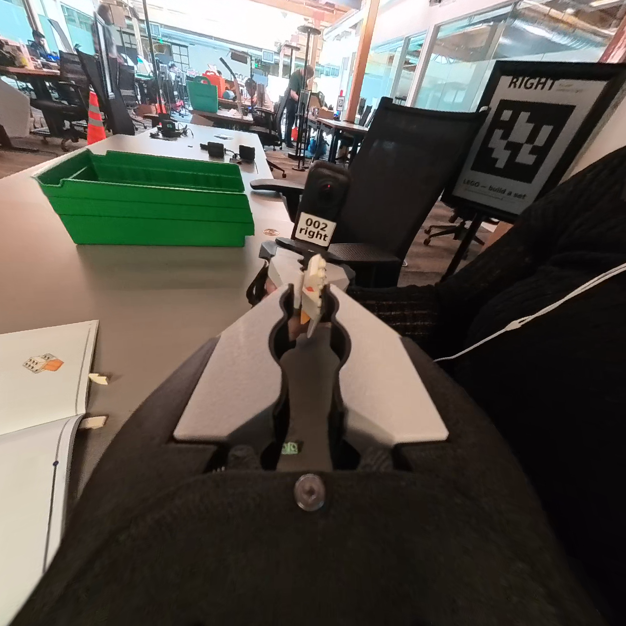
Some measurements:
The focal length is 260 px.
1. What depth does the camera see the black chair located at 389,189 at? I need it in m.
0.826
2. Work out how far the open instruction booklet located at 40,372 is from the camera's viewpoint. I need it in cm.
24.3
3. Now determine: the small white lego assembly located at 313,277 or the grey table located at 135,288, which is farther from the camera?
grey table
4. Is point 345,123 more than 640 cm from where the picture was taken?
No
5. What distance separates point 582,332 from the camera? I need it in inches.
7.8
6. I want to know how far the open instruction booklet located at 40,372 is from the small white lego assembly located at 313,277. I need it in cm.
28.0
